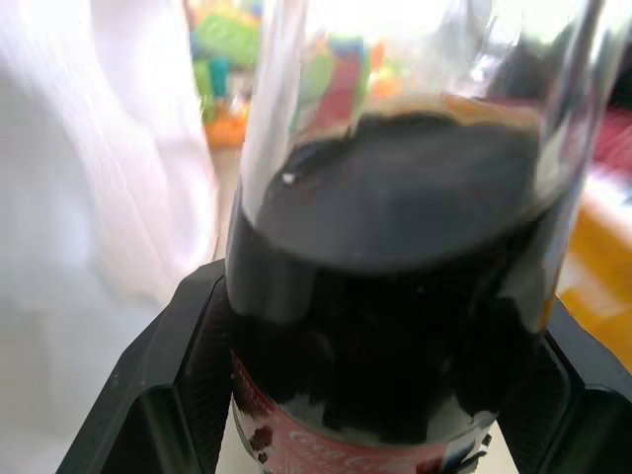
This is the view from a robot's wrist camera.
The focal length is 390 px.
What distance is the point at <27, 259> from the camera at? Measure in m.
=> approx. 0.10 meters
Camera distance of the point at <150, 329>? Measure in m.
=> approx. 0.07 meters
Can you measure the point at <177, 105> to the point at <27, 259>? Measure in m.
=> approx. 0.11 meters
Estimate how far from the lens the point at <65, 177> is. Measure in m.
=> approx. 0.11 meters
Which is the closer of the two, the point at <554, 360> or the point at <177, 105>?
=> the point at <554, 360>
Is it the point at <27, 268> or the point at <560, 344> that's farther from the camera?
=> the point at <27, 268>
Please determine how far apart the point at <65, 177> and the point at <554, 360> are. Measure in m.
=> approx. 0.13 meters
